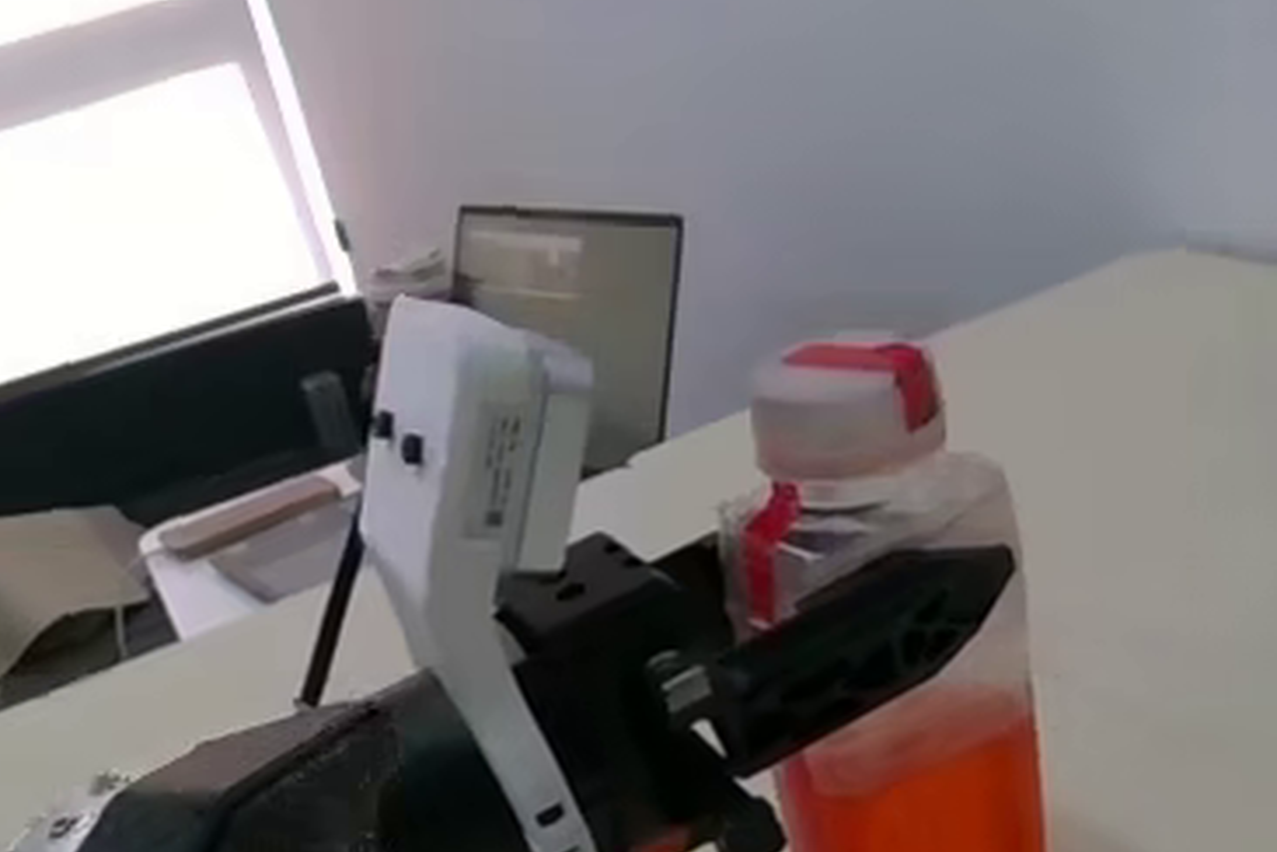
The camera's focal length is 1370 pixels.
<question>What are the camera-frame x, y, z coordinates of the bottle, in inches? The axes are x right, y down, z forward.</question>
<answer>(1.7, 1.6, 11.9)</answer>
